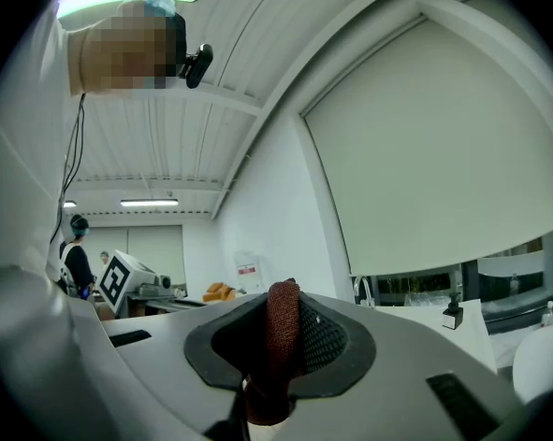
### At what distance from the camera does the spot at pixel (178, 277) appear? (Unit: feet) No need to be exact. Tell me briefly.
Approximately 12 feet.

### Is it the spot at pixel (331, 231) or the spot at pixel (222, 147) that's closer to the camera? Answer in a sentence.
It looks like the spot at pixel (331, 231) is nearer.

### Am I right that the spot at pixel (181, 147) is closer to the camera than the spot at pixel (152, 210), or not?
yes

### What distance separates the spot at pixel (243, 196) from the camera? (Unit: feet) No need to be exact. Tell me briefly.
7 feet.

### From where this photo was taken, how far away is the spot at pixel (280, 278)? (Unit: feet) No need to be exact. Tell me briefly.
About 4 feet.

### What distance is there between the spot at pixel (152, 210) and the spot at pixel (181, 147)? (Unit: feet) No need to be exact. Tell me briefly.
Looks like 10 feet.

